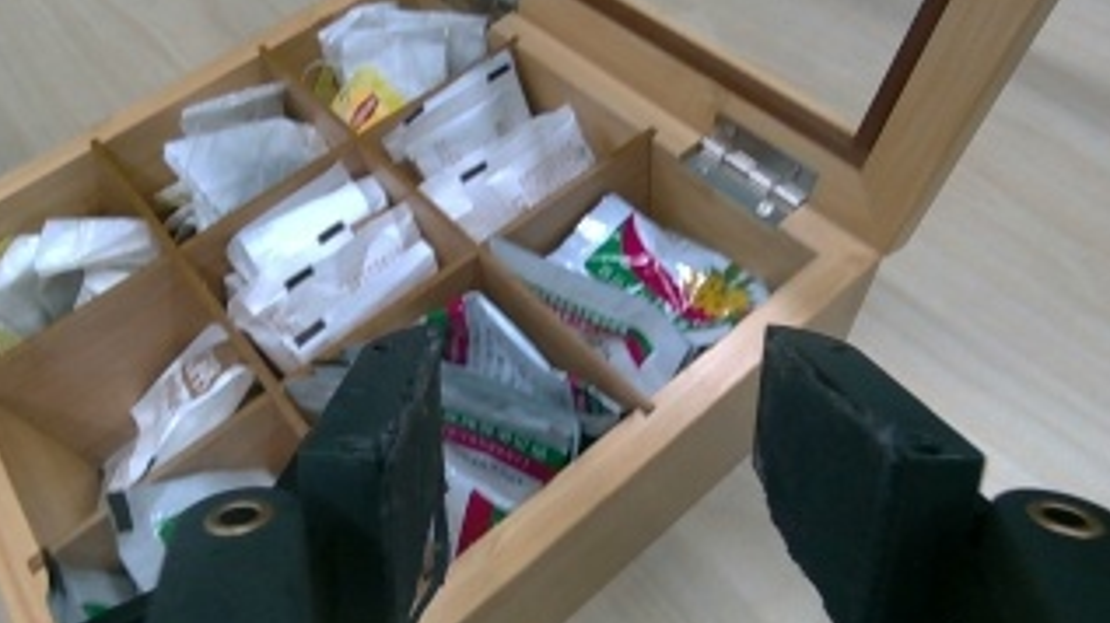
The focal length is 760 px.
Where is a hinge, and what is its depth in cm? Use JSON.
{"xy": [751, 169], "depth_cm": 23.0}
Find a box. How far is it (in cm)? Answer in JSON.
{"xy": [796, 187], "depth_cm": 22.3}
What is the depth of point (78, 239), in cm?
25.8
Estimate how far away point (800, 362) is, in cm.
8.5
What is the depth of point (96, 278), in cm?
26.2
